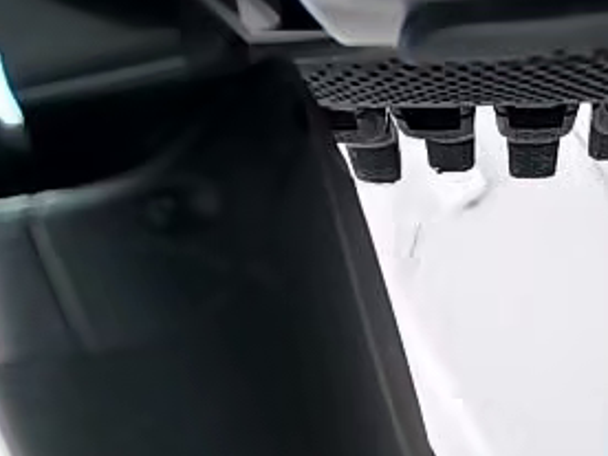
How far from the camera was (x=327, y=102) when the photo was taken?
9.4 centimetres

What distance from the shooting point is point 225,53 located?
0.052 m

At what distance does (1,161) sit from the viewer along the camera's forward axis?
0.056m

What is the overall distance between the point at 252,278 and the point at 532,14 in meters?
0.028

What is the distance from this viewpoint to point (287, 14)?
0.054m

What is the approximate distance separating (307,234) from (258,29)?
1.6 centimetres

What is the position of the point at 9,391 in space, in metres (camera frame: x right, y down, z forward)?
(-0.019, 0.011, 0.051)

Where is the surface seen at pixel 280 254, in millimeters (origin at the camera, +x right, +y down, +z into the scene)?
(-2, 2, 51)

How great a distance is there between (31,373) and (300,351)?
0.057 ft

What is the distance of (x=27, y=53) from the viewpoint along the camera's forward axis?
53mm

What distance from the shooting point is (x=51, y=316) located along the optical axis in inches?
1.95

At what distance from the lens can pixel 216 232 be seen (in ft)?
0.161

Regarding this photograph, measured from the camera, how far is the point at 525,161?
16.5 centimetres

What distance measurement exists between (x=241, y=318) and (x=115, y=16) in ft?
0.070

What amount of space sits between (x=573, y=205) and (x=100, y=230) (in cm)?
95.8

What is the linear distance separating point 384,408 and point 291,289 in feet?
0.046

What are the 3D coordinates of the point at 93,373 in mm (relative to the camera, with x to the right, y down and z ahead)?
(-14, 10, 50)

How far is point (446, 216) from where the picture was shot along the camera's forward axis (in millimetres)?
1027
